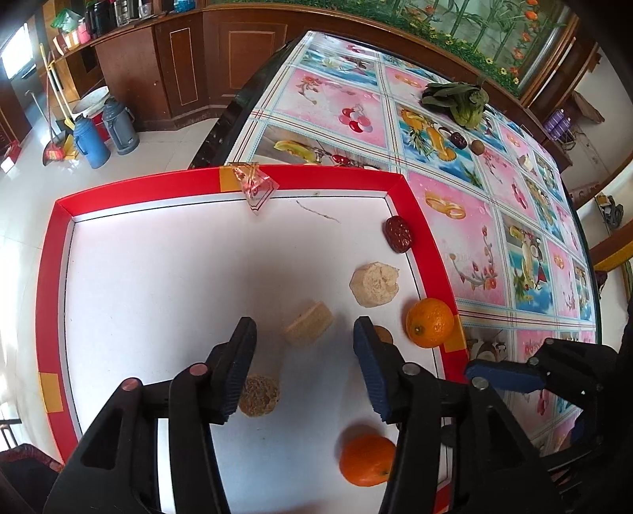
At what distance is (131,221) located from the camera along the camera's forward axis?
0.440 ft

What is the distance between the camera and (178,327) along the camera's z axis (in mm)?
121

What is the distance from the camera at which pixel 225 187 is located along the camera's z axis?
0.146 meters

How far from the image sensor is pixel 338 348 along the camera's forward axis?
5.39 inches

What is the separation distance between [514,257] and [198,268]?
0.321 m

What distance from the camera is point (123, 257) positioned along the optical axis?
12.5 cm

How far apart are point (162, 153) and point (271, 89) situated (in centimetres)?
120.5

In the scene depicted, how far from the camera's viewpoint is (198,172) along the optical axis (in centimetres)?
13.0

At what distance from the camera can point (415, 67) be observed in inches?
14.13

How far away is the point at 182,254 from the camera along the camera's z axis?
0.136 m

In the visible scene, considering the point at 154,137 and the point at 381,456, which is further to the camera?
the point at 154,137

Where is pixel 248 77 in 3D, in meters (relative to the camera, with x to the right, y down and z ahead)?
(-0.299, -0.972, 1.011)

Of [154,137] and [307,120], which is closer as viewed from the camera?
[307,120]

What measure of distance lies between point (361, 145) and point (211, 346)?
0.220 metres

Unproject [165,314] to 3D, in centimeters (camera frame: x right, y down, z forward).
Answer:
(-8.0, 3.1, 12.1)

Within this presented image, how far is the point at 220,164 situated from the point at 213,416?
0.173 m

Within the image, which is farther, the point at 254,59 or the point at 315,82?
the point at 254,59
